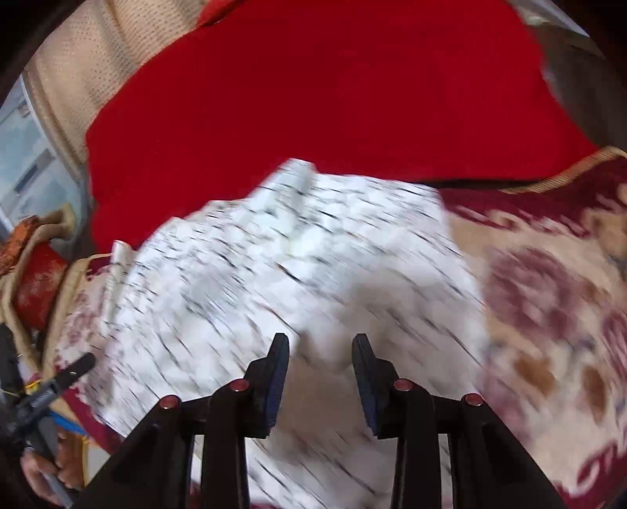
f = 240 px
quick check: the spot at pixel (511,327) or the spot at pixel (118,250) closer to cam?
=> The spot at pixel (511,327).
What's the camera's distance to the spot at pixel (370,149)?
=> Roughly 33.9 centimetres.
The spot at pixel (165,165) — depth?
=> Roughly 38.0 centimetres.
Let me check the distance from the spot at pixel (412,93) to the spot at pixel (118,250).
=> Roughly 55.9 centimetres.
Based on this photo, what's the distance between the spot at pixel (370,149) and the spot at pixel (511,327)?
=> Roughly 31.7 centimetres.
